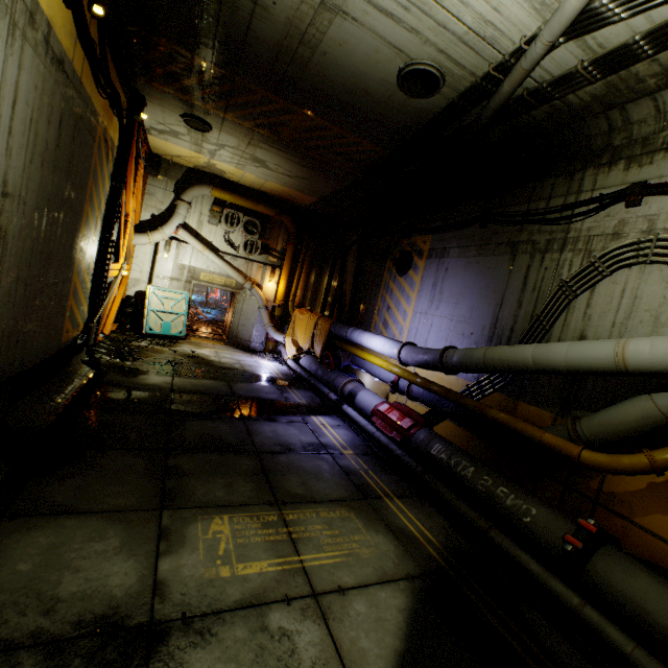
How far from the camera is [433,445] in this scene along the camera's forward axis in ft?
22.1

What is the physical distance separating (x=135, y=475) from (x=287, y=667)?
3.17 meters

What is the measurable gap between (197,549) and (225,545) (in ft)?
0.99

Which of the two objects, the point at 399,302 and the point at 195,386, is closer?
the point at 195,386

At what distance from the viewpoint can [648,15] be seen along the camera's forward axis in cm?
399

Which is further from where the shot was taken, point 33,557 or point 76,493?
point 76,493

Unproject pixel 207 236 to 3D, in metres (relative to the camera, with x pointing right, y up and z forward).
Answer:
(-5.58, 4.29, 14.70)

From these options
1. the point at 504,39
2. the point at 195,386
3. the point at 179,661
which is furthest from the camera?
the point at 195,386

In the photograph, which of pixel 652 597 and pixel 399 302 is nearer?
pixel 652 597

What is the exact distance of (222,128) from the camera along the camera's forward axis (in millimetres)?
9672

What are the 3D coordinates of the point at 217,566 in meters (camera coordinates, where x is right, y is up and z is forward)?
(-1.22, -2.43, 3.50)

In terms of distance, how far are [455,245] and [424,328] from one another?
234 cm

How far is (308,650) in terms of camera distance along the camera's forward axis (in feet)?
9.41

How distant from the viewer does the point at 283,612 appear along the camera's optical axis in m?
3.16

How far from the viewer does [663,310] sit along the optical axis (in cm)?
485

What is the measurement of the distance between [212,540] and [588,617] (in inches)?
167

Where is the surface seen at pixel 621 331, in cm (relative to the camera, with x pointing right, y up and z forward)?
(453, 4, 526)

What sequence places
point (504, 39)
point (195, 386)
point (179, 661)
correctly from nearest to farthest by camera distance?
point (179, 661)
point (504, 39)
point (195, 386)

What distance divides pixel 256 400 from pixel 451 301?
576cm

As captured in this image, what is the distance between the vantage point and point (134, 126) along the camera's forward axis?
9.19m

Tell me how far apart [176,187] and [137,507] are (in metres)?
13.5

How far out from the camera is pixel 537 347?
5.22 metres

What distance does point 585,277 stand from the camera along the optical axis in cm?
583
